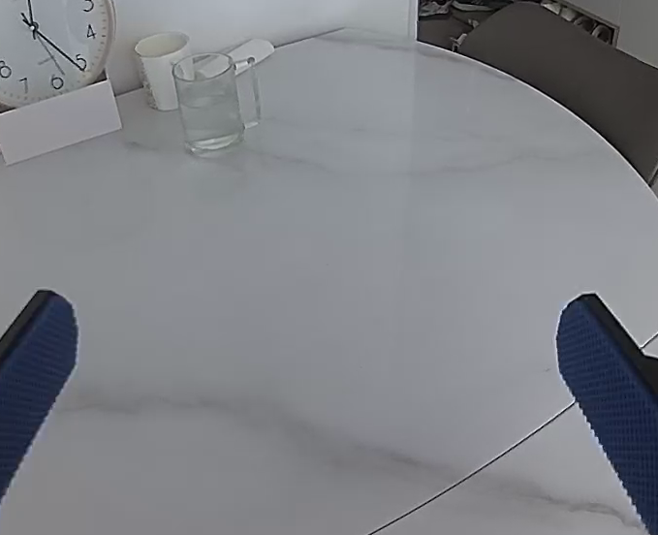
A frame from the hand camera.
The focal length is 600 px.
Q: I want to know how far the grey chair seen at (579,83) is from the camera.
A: The depth is 84.7 cm.
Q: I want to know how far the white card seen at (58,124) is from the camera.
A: The depth is 80.0 cm.
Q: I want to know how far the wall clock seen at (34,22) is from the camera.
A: The depth is 75.6 cm.
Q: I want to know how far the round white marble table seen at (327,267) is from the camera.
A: The depth is 65.6 cm.
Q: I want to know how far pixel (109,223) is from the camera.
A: The depth is 71.6 cm.
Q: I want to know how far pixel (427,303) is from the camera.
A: The depth is 61.4 cm.
